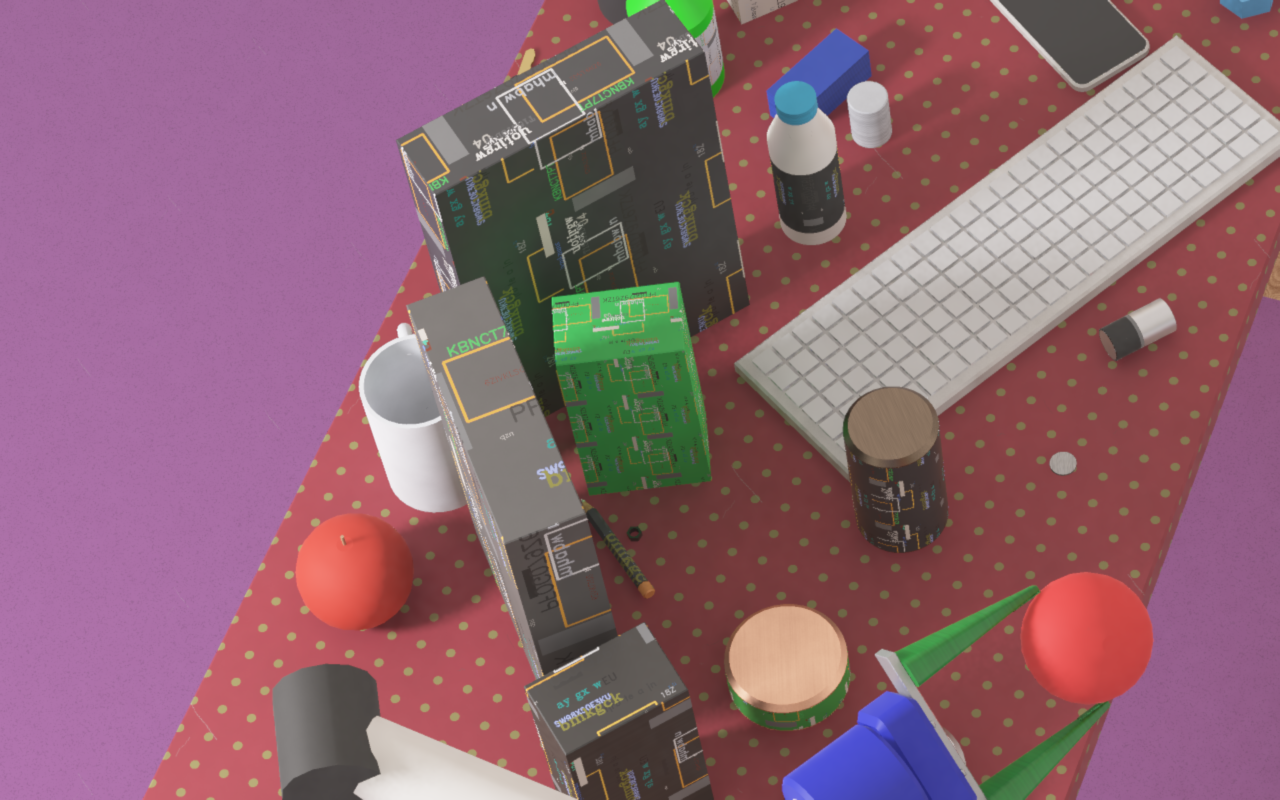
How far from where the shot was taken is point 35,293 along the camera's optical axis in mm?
4070

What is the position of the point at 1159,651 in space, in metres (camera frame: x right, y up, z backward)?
(0.491, -0.238, -3.677)

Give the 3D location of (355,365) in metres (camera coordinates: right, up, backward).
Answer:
(-0.291, 0.035, -3.970)

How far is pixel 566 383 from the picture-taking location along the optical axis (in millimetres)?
2672

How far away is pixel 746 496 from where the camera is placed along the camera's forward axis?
2779 mm

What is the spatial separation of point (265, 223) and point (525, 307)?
1.400m

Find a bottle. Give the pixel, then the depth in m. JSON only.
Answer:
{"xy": [805, 167], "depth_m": 2.810}

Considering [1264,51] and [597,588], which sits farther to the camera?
[1264,51]

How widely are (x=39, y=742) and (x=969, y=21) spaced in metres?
1.307

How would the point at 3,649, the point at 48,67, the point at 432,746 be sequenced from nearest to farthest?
the point at 432,746, the point at 3,649, the point at 48,67

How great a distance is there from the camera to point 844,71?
2.936 m

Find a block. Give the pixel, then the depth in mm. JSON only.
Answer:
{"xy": [828, 71], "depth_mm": 2938}

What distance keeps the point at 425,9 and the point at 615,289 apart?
150.5 centimetres

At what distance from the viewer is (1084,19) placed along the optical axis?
2.964m

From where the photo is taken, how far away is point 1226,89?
290.4 centimetres

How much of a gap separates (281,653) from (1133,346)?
0.647m

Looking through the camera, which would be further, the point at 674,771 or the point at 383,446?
the point at 383,446

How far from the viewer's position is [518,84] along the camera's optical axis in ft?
8.593

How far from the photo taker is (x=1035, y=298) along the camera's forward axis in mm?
2820
